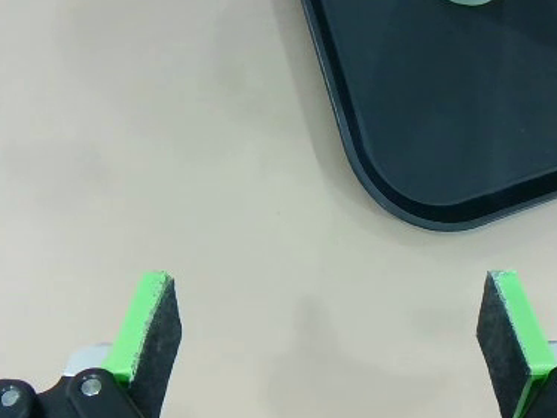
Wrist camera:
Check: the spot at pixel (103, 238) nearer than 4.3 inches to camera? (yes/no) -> no
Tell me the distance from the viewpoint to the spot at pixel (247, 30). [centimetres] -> Looks like 28.5 centimetres.
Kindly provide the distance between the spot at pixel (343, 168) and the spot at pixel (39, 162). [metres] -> I'd say 0.164 metres.
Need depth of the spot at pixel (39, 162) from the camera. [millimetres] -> About 268 millimetres.
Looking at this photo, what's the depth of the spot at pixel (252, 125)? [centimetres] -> Looks like 28.2 centimetres.
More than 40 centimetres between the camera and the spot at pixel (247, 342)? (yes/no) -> no
